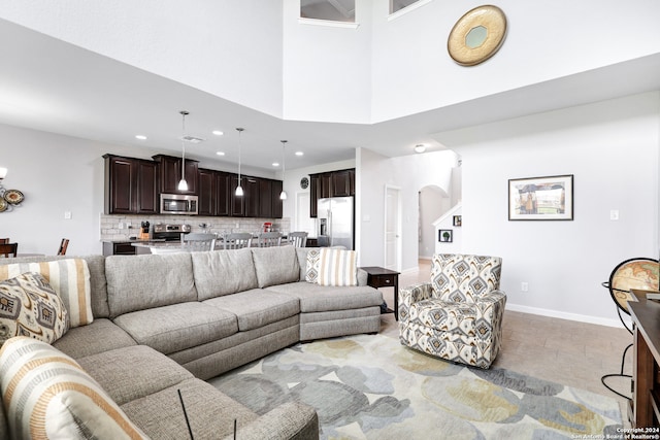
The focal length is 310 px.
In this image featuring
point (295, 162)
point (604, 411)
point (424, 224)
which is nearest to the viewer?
point (604, 411)

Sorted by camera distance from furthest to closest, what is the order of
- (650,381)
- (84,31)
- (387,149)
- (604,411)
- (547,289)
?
(387,149), (547,289), (84,31), (604,411), (650,381)

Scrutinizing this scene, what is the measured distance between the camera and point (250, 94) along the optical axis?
3.79 meters

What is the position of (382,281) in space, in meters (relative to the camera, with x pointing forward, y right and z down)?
(3.48, 0.59, 0.70)

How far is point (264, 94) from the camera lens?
156 inches

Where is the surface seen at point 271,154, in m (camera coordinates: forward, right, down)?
(6.49, -1.22, -1.38)

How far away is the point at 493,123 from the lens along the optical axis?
4.36 metres

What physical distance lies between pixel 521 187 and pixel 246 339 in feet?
12.9

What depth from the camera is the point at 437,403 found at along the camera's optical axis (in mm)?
2004

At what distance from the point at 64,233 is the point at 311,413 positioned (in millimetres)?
6095

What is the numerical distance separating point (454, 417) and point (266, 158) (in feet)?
19.9

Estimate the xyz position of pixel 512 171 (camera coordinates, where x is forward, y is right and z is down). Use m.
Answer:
(4.27, 2.51, -0.67)

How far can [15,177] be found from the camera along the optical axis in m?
4.75

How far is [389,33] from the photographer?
13.8 ft

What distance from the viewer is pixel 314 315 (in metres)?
2.95

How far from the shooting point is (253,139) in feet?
17.5

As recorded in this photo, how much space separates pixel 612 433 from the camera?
1.73 metres

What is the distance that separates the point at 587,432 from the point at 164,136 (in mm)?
6051

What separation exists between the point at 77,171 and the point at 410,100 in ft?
18.3

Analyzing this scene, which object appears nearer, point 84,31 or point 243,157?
point 84,31

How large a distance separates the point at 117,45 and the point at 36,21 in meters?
0.51

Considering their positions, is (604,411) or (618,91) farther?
(618,91)
